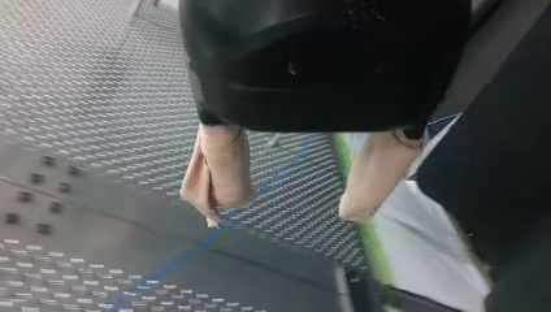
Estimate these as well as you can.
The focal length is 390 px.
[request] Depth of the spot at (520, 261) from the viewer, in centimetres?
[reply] ~99.9 centimetres
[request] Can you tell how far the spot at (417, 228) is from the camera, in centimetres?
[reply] ~94.0 centimetres
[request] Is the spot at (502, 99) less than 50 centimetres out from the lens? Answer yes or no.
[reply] No
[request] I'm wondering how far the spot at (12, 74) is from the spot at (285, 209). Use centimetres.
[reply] ~43.2 centimetres
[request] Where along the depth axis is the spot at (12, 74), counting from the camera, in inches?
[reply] ~20.3 inches
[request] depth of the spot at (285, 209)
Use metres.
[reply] ~0.664 metres
